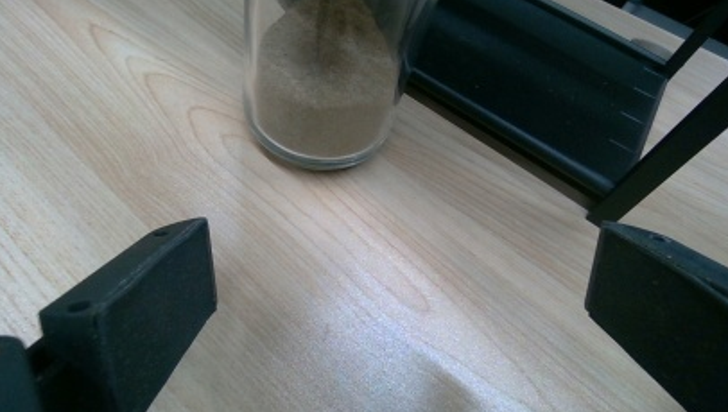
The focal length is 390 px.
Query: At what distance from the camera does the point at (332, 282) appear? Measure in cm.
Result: Approx. 12.6 centimetres.
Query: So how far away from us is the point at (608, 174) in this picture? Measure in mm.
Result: Approx. 180 millimetres.
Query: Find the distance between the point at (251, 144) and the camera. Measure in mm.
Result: Approx. 157 millimetres.
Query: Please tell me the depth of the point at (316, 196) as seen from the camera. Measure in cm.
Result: Approx. 14.8 centimetres.
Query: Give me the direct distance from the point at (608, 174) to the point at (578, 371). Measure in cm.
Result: Approx. 9.8 centimetres.
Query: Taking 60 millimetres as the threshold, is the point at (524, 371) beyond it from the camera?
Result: Yep.
